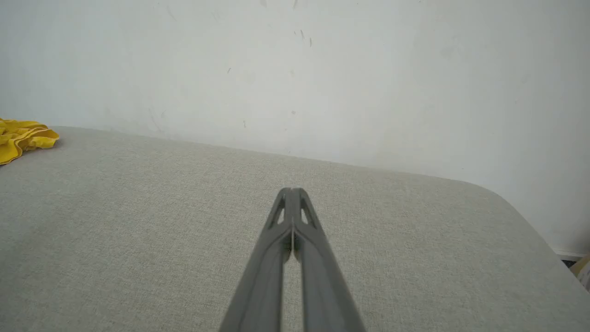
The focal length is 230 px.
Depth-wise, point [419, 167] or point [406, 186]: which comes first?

Point [406, 186]

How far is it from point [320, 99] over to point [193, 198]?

About 13.5 inches

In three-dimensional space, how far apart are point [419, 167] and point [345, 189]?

About 12.2 inches

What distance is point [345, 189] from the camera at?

About 14.4 inches

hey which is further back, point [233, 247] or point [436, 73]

Point [436, 73]

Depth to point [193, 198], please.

About 12.2 inches

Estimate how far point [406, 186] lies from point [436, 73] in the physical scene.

About 9.5 inches

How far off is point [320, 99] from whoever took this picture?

About 20.2 inches

